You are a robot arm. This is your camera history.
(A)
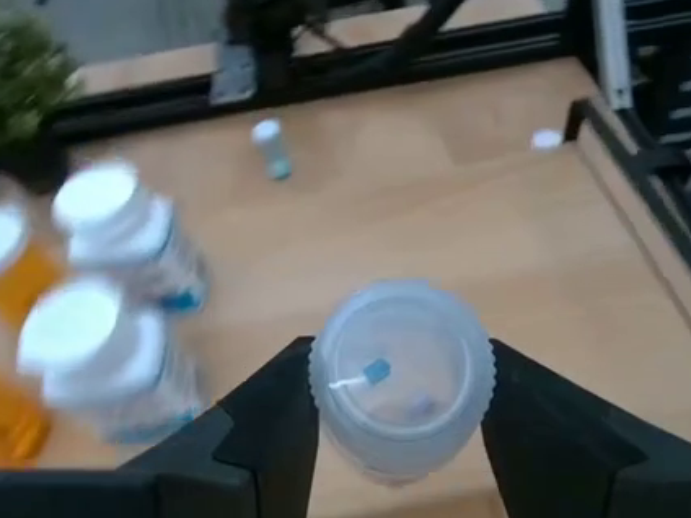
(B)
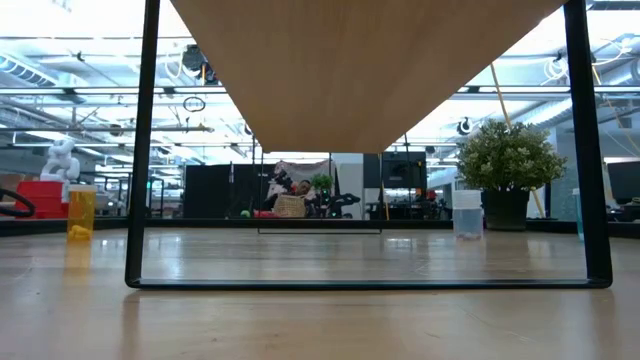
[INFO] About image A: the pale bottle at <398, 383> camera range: 9.0 cm.
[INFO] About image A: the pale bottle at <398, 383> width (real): 3.3 cm.
